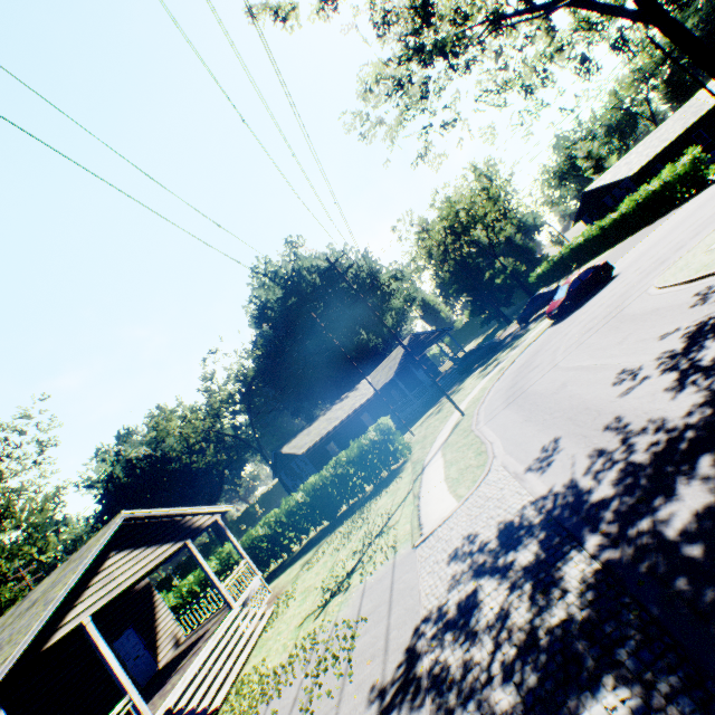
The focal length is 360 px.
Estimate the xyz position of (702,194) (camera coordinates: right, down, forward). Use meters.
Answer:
(24.04, -11.34, 24.94)

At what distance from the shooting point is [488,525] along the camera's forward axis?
26.7 ft

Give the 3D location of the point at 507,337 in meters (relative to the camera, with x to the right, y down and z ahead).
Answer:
(15.21, -1.98, 36.19)

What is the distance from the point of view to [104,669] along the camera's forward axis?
1427 centimetres

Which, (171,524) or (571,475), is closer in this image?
(571,475)

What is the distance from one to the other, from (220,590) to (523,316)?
31.8 m

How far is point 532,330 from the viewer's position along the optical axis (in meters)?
28.8

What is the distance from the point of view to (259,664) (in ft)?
36.1

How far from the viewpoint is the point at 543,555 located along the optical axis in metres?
6.06

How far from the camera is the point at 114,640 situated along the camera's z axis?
15.2 meters

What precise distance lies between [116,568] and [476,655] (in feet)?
40.8

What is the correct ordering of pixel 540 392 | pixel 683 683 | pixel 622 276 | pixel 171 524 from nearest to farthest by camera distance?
1. pixel 683 683
2. pixel 540 392
3. pixel 171 524
4. pixel 622 276

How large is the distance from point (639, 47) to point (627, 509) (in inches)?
4482

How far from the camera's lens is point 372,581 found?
33.6ft

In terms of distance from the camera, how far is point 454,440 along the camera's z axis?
1655cm

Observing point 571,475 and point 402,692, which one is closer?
point 402,692

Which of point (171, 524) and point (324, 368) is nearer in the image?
point (171, 524)

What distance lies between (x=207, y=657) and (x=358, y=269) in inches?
2244

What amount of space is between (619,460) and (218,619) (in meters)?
17.2

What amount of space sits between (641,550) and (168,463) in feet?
225

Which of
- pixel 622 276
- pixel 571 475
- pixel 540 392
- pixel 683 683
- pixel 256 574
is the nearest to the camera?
pixel 683 683

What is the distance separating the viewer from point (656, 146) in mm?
36562

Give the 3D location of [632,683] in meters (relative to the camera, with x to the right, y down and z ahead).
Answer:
(2.78, 3.28, 3.61)
